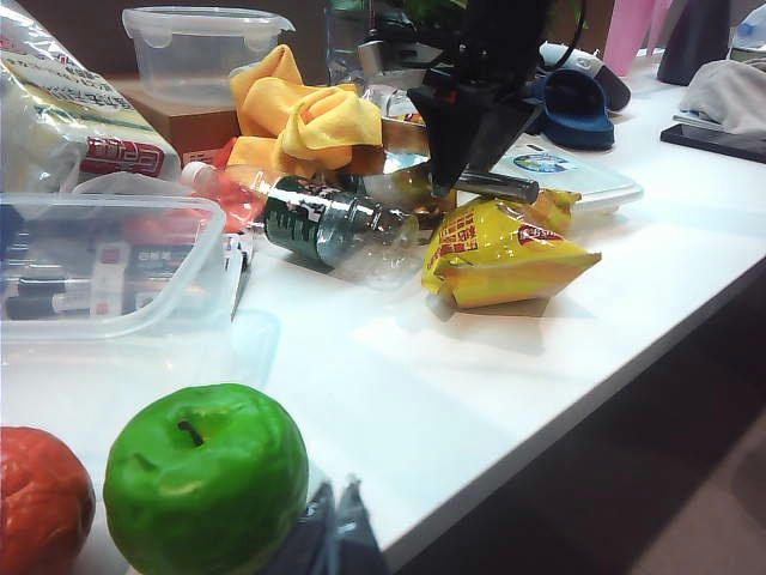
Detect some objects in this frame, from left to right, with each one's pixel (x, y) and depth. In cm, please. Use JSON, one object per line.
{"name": "red fruit", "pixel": [47, 501], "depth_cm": 20.0}
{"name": "white plastic package", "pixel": [65, 126], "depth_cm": 35.9}
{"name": "clear plastic container", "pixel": [78, 266], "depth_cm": 40.8}
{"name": "clear plastic container", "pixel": [81, 393], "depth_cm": 33.1}
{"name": "white plastic lid", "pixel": [158, 23], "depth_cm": 51.7}
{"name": "clear plastic container", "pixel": [184, 54], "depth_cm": 53.3}
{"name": "white plastic lid", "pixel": [188, 174], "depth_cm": 46.6}
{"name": "brown cardboard box", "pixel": [198, 133], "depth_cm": 53.7}
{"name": "green apple", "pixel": [210, 479], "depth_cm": 19.7}
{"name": "yellow cloth", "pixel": [314, 128], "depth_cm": 46.5}
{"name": "clear plastic bottle", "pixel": [358, 236], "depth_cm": 44.3}
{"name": "yellow snack bag", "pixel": [485, 252], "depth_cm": 38.2}
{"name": "yellow snack bag", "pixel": [551, 211], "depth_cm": 46.8}
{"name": "clear plastic container", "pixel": [602, 189], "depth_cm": 55.2}
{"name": "gray cloth", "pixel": [731, 94], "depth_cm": 83.4}
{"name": "black smartphone", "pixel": [736, 145], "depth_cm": 78.5}

